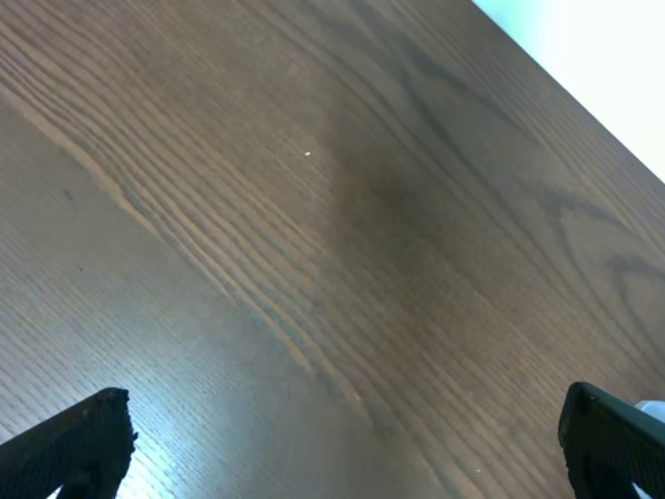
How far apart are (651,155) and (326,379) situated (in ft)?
1.19

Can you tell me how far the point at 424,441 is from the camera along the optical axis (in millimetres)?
355

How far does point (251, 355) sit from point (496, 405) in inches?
8.07

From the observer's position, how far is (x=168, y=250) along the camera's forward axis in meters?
0.34

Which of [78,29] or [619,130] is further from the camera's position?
[619,130]

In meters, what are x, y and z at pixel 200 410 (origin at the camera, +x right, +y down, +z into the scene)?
(-0.097, 0.119, 0.331)

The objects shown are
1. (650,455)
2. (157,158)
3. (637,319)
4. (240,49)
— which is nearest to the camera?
(650,455)

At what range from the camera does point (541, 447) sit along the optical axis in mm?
370

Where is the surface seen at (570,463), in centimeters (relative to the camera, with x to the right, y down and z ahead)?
(5.1, 4.6, 9.5)

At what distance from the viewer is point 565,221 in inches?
15.92

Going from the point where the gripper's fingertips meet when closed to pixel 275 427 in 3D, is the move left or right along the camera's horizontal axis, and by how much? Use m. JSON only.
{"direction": "left", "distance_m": 0.043}

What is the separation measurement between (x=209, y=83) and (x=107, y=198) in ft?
0.40

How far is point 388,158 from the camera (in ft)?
1.26

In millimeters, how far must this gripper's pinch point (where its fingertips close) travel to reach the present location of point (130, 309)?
281

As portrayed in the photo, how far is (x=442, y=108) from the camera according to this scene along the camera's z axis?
400mm

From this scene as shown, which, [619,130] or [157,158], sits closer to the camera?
[157,158]

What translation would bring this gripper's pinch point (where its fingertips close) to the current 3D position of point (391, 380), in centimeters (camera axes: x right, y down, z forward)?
(4.7, 7.0, 26.3)

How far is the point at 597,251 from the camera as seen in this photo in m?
0.41

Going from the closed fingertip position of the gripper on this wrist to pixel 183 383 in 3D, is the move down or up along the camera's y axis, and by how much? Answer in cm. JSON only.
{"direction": "down", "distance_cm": 6.5}

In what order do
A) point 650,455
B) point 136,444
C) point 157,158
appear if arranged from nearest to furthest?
1. point 650,455
2. point 136,444
3. point 157,158

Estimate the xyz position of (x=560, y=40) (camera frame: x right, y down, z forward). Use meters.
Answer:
(0.200, -0.183, 0.390)

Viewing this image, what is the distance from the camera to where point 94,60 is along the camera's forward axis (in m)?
0.36

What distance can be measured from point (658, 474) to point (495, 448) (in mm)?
333

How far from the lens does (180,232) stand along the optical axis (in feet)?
1.14

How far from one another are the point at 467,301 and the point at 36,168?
354 mm

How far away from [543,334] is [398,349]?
13.2cm

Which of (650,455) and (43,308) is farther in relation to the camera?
(43,308)
